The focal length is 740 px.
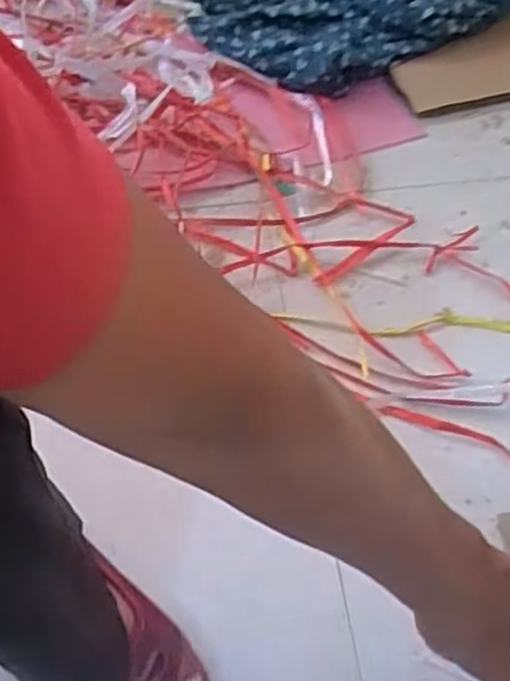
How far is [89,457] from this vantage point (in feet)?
2.102

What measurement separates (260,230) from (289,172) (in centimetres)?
9.5

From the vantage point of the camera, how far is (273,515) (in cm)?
32.4

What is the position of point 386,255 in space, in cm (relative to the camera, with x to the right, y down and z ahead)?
(13.6, -8.9, 77.3)

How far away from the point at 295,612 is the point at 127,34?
2.421 ft

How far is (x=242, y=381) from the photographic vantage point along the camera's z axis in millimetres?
263

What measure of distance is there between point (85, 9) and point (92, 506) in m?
0.667

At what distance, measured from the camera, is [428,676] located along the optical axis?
548mm

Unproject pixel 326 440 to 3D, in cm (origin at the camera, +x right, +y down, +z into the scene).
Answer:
(2.7, 3.8, 29.0)

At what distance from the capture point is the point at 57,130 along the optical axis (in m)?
0.186

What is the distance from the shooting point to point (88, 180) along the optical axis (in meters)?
0.192

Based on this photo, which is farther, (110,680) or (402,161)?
(402,161)

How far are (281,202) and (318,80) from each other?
17.7cm

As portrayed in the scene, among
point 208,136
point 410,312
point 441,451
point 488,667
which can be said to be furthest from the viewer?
point 208,136

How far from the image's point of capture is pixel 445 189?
82.9cm

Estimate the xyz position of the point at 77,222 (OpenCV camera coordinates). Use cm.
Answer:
(-4.5, -3.0, 18.7)

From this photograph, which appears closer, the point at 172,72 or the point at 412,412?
the point at 412,412

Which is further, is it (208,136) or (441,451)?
(208,136)

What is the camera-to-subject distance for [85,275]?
191 mm

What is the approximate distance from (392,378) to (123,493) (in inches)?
10.25

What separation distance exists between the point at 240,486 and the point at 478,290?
51.5cm

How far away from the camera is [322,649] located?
0.566 metres

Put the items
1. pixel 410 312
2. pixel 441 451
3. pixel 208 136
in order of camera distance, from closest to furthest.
pixel 441 451 → pixel 410 312 → pixel 208 136
